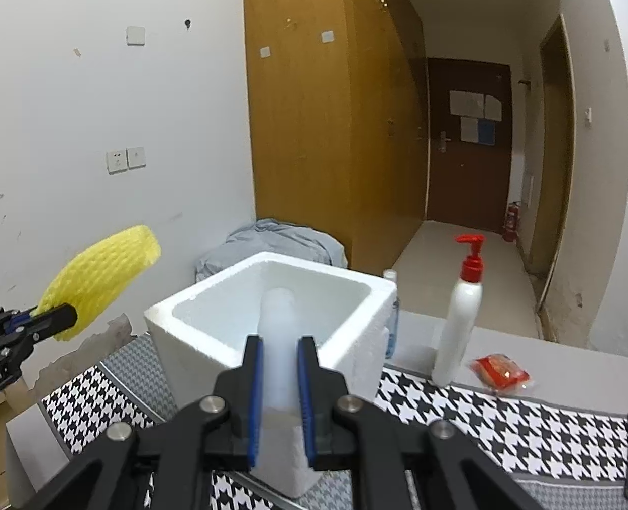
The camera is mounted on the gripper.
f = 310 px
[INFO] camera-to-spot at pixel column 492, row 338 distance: 17 inches
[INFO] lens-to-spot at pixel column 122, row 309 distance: 42 inches
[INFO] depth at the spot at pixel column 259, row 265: 14 inches
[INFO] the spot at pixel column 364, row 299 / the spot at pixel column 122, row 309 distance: 45 inches
